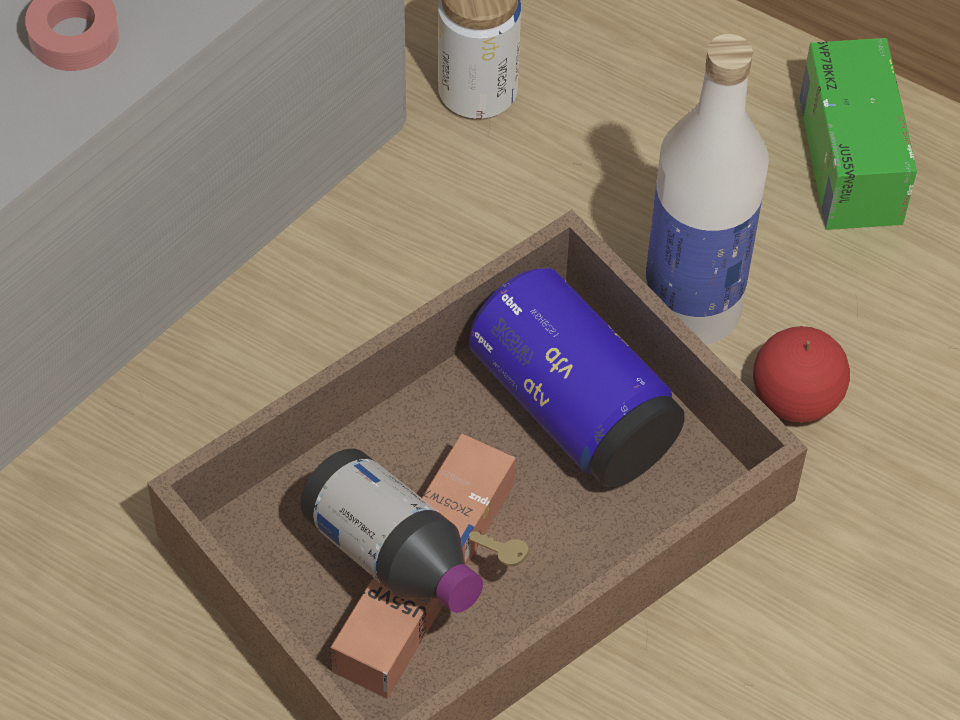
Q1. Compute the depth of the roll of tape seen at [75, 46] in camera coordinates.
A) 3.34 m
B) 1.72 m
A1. B) 1.72 m

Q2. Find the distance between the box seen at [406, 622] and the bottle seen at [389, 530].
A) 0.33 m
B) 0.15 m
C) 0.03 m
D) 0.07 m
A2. D) 0.07 m

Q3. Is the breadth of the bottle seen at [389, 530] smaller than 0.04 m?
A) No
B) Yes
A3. A) No

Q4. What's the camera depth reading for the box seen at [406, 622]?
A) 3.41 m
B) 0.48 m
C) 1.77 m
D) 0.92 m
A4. C) 1.77 m

